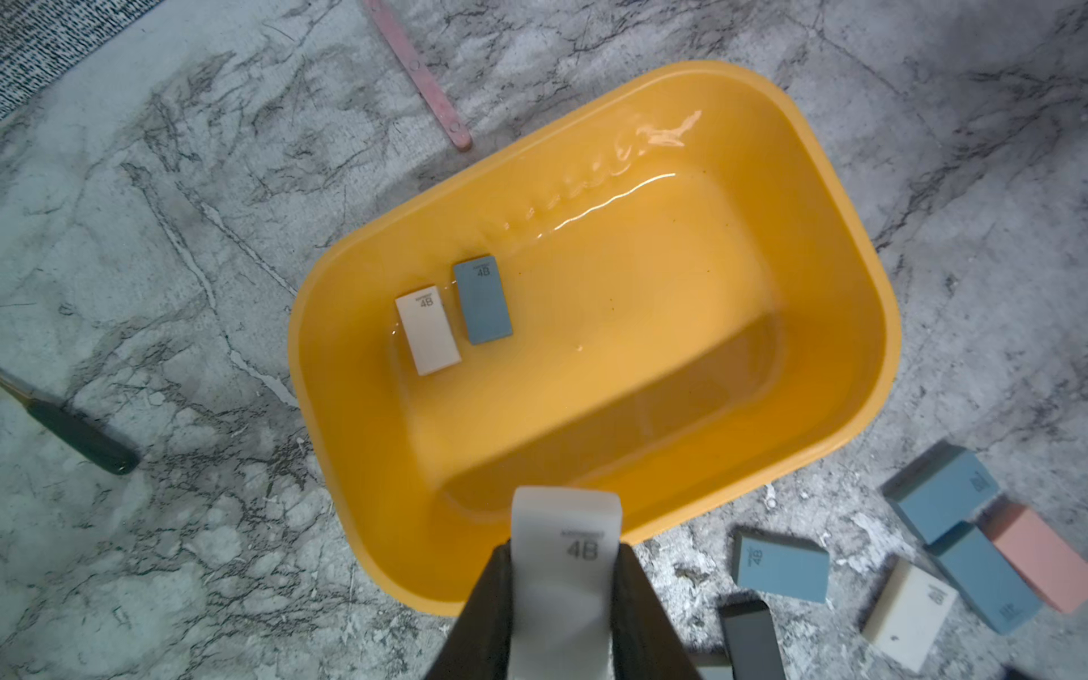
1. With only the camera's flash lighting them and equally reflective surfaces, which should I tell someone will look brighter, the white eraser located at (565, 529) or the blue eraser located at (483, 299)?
the white eraser
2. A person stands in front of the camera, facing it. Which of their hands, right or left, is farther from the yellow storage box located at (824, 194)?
right
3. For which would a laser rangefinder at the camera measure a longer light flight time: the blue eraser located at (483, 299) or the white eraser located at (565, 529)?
the blue eraser
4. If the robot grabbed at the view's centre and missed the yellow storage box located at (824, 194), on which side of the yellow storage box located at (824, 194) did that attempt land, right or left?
left
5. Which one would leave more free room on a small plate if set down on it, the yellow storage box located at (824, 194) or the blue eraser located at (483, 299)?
the blue eraser
